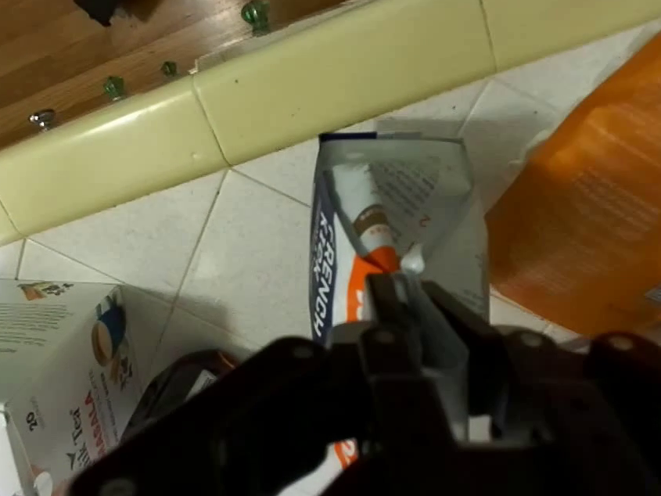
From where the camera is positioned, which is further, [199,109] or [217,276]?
[217,276]

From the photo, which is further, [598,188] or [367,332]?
[598,188]

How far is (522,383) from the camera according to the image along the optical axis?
105 mm

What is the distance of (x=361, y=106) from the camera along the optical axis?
31.6cm

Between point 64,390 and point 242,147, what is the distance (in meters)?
0.173

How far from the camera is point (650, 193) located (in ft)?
0.825

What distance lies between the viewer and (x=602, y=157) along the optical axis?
0.251 metres

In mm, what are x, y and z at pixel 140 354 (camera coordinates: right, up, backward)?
(-139, -78, -412)

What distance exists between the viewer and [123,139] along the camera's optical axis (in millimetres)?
339

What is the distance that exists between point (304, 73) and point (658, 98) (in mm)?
166

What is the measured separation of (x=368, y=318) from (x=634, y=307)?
0.191 m

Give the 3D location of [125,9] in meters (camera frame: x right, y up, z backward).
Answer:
(-0.438, 0.509, -1.210)

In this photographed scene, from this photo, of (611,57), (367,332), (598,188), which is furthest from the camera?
(611,57)

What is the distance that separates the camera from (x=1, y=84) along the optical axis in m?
1.308

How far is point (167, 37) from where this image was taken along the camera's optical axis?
1.227m

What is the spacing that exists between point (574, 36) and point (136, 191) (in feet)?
0.847

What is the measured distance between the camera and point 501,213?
0.955ft

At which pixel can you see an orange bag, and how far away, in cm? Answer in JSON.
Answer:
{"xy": [639, 166], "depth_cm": 24.7}
